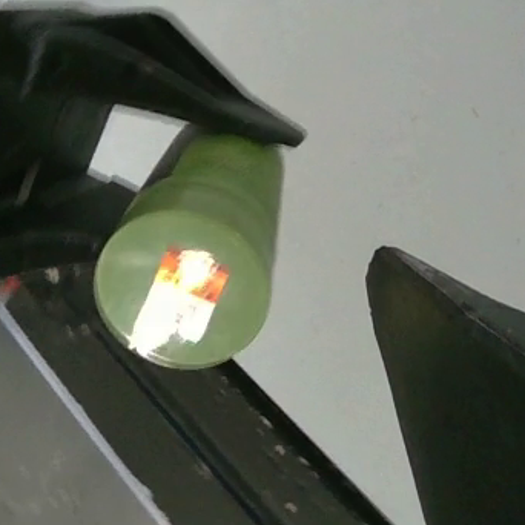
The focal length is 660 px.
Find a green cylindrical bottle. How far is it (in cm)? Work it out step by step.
Pixel: (184, 266)
Endpoints: (109, 242), (274, 259)
Size in the image = sqrt((274 - 109)^2 + (259 - 242)^2) = 166 px
True size: about 4.5 cm
Depth = focal length * true size / size in the image = 660 * 4.5 / 166 = 17.9 cm
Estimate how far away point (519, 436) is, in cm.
8.4
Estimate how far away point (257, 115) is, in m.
0.247
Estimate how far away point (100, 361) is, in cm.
55.7
